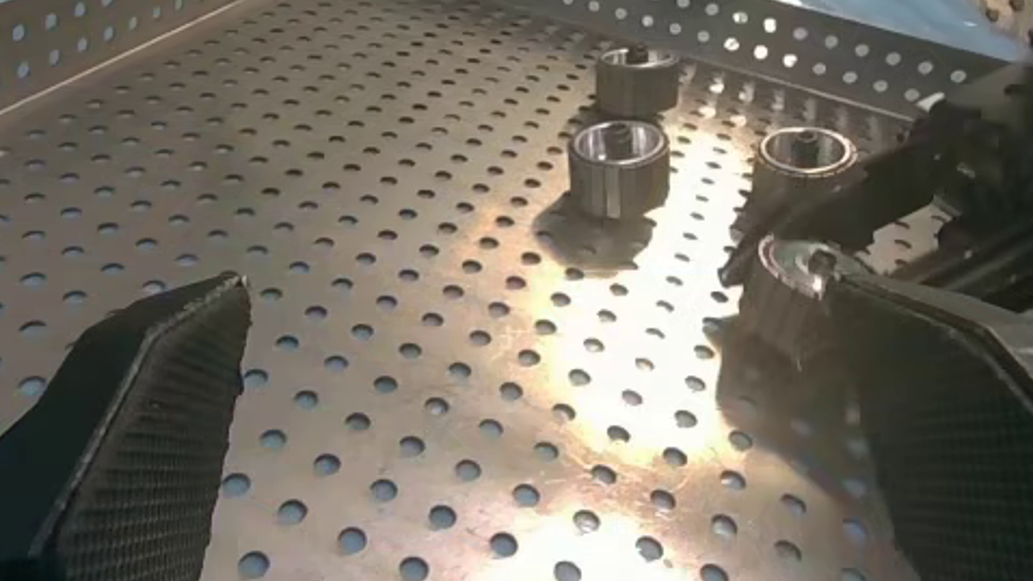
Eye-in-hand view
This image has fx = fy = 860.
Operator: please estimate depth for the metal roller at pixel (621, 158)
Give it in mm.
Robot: 314 millimetres.
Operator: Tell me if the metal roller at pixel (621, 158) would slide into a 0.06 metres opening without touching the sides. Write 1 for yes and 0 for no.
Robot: 1
